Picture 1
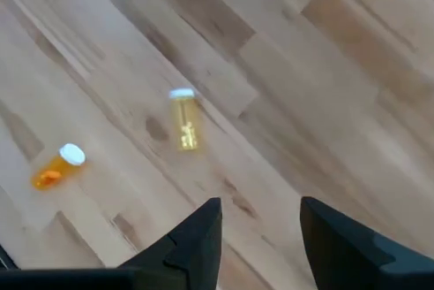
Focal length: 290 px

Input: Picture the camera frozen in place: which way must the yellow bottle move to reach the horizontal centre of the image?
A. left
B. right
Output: B.
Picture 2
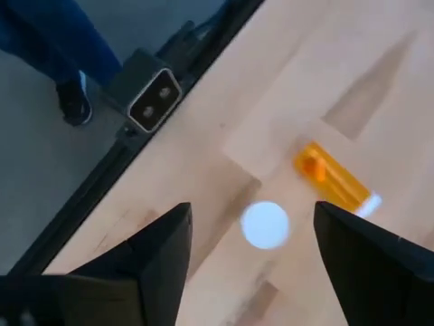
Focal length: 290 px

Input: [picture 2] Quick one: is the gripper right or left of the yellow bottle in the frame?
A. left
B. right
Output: A.
